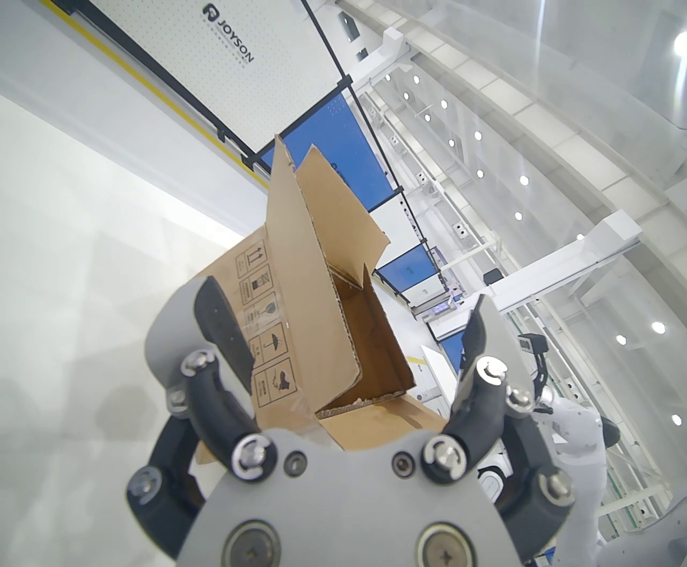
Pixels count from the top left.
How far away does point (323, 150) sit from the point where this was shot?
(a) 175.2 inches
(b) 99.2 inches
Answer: b
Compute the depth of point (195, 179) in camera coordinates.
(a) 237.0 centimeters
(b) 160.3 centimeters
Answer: b
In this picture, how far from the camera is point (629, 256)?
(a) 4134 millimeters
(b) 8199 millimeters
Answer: a
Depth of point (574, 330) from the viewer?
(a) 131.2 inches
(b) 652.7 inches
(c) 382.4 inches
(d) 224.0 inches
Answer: d
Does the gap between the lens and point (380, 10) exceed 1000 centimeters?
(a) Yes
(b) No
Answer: b
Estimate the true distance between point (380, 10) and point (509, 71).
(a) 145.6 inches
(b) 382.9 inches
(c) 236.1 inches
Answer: a
